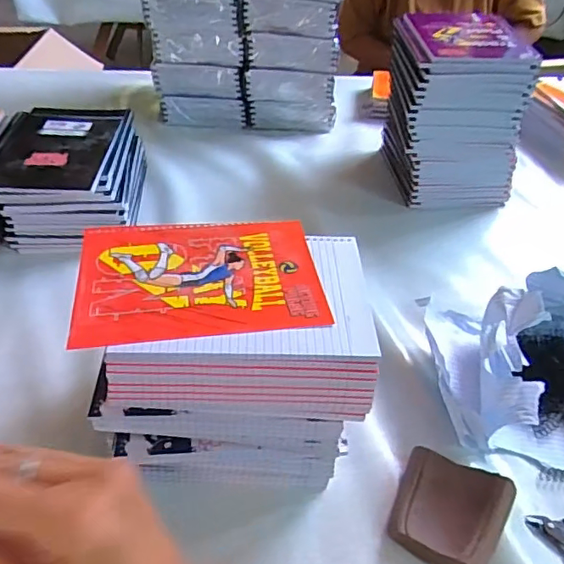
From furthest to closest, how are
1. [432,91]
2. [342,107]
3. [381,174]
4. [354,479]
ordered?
[342,107] → [381,174] → [432,91] → [354,479]

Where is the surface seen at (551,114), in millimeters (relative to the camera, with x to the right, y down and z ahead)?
(530, -330, 1075)

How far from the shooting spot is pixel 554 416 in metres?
0.560

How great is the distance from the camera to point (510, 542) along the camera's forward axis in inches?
18.08

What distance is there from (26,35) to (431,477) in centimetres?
165.4

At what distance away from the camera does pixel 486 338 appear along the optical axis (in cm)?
51.9

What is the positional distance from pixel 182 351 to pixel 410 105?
1.829 ft

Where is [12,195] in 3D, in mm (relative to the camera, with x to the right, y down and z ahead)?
(-348, -112, 692)

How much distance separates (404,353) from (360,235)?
0.246 meters

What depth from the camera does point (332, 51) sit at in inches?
38.95

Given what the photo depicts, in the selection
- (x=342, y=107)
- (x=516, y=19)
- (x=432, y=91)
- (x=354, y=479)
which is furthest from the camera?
(x=516, y=19)

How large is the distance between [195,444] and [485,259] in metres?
0.537

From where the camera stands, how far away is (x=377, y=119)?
111.5 centimetres

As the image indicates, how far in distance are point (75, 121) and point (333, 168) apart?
0.429 m

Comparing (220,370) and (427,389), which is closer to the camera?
(220,370)

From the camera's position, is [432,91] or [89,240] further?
[432,91]

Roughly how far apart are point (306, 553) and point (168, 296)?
24.3cm

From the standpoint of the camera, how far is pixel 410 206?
2.886 feet

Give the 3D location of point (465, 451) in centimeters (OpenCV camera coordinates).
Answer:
(17.6, 16.3, 51.8)

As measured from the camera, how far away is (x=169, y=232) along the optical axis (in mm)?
496

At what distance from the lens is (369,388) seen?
1.323ft

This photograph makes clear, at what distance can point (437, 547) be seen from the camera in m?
0.440

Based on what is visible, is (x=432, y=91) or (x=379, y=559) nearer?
(x=379, y=559)
